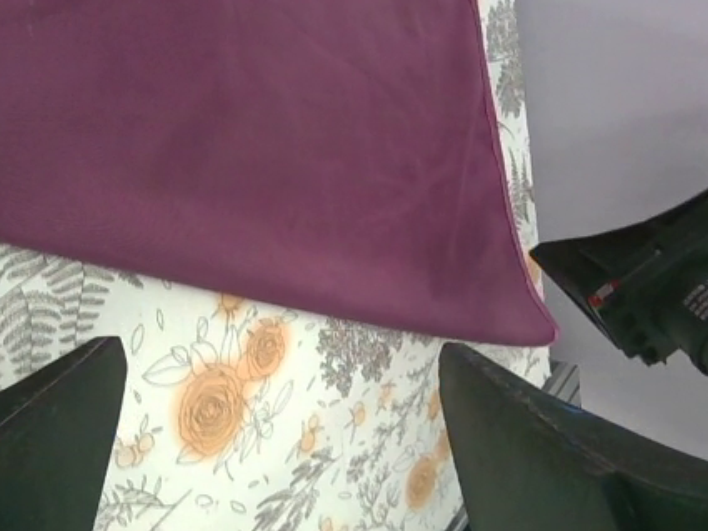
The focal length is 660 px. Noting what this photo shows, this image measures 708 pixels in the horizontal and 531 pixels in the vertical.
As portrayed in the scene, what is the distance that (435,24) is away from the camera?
0.41m

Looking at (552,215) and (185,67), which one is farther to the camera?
(552,215)

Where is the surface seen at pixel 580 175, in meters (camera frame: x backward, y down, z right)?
(-0.585, -0.077, 0.193)

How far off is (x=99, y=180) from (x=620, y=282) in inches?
11.62

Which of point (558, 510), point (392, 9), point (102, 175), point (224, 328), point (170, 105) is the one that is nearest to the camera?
point (558, 510)

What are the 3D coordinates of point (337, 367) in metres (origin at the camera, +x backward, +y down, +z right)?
(-0.371, 0.058, -0.010)

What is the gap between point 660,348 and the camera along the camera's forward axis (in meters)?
0.41

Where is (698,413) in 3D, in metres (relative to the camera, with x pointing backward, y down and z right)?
(-0.646, 0.140, 0.323)

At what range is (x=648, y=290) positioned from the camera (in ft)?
1.26

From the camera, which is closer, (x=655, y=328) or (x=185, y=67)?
(x=185, y=67)

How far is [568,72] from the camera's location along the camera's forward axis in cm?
54.9

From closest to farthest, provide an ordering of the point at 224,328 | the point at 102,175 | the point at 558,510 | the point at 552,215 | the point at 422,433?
the point at 558,510
the point at 102,175
the point at 224,328
the point at 422,433
the point at 552,215

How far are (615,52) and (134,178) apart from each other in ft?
1.37

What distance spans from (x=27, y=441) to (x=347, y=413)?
303 millimetres

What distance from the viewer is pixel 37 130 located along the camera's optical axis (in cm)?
21.4

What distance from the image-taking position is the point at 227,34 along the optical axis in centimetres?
28.0

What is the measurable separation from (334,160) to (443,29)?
0.453 ft

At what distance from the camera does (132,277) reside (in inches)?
10.01

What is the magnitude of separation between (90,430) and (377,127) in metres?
0.28

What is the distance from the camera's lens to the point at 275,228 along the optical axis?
0.32 m

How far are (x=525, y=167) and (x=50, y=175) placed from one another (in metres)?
0.42

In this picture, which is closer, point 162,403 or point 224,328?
point 162,403

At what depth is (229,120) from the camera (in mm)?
285
